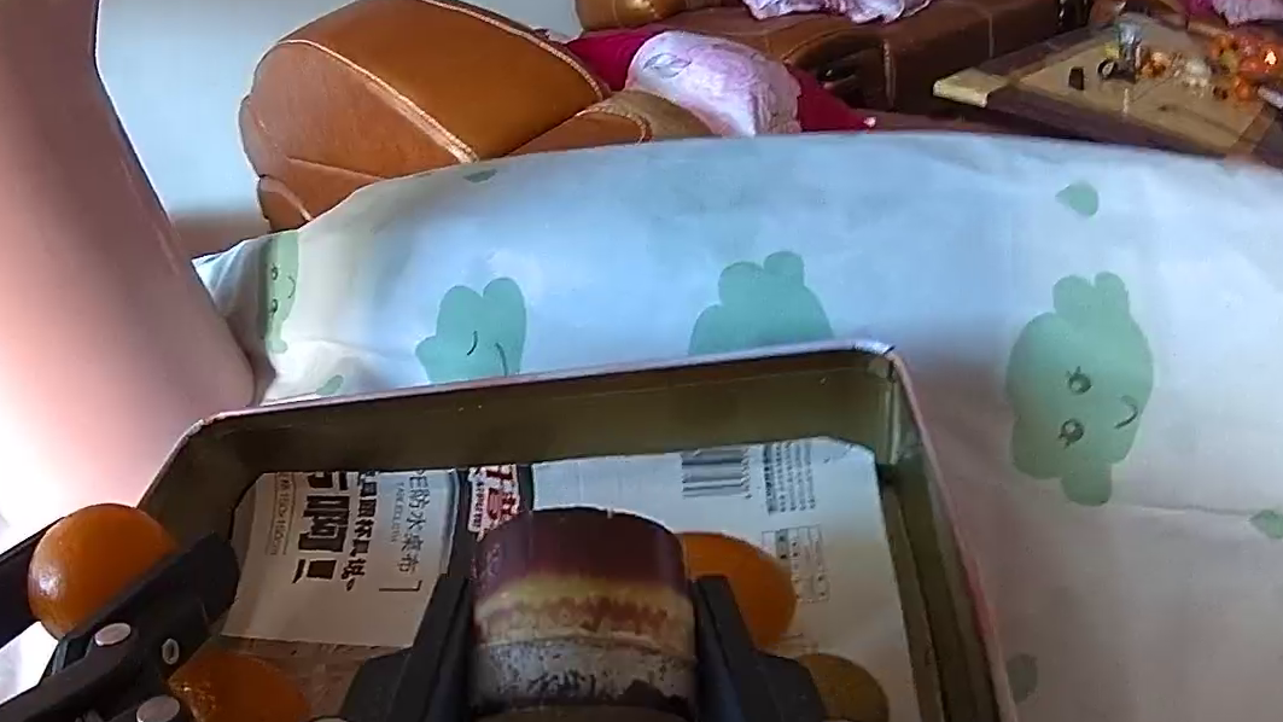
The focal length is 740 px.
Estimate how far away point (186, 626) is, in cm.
12.6
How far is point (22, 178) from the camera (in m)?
0.188
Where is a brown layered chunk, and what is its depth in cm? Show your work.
Location: (583, 624)
Endpoints: (473, 632), (696, 636)
Size in the image = √((696 − 473)² + (636 − 632)²) = 223 px
Real size ≈ 3.1 cm
Distance = focal length × real size ÷ size in the image = 740 × 3.1 ÷ 223 = 10.3 cm
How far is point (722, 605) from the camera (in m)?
0.105
